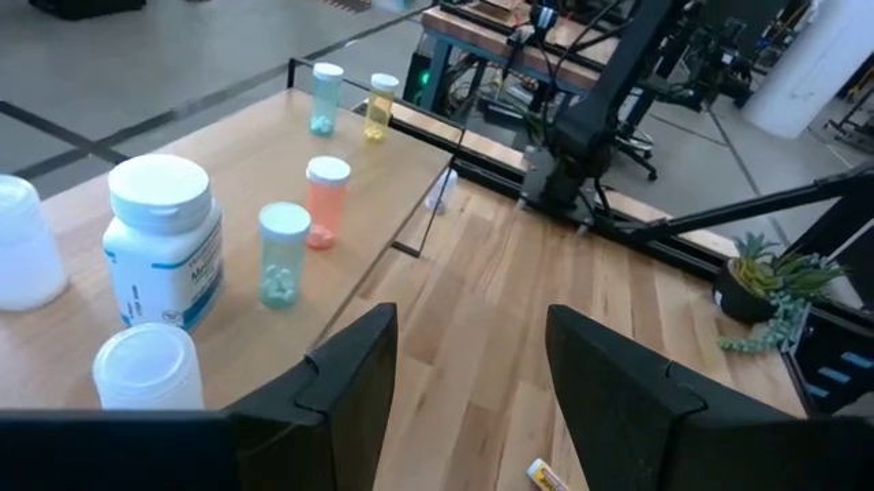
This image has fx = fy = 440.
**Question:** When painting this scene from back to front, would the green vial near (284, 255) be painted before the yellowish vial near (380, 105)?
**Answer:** No.

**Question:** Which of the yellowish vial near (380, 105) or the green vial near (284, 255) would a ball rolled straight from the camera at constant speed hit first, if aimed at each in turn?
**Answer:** The green vial.

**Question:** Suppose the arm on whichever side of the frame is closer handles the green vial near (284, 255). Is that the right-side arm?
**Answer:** No.

